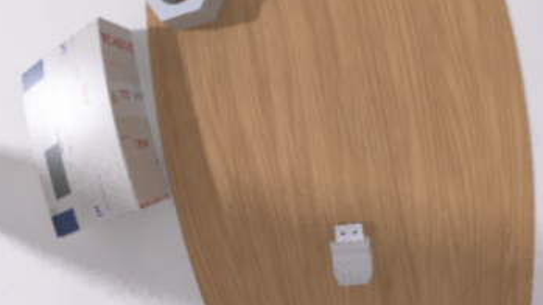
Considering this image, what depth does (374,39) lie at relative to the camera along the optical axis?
0.16m

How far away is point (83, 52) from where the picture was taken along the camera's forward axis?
163 mm

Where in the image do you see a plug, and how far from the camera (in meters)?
(350, 254), 0.160 meters

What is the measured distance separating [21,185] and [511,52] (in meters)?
0.35

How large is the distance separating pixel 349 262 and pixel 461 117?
96 mm

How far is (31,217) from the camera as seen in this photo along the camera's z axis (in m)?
0.22

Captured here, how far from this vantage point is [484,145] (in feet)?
0.49

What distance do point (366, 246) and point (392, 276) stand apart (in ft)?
0.09

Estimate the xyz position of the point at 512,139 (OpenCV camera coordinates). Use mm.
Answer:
(127, -11, 146)

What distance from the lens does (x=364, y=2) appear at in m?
0.16

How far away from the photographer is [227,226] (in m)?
0.18

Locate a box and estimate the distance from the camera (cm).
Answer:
[92,129], 16.3 cm

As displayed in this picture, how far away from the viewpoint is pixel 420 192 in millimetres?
159

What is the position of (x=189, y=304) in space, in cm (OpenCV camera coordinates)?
(-5.6, 9.4, 19.5)

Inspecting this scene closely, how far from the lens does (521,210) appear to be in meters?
0.15
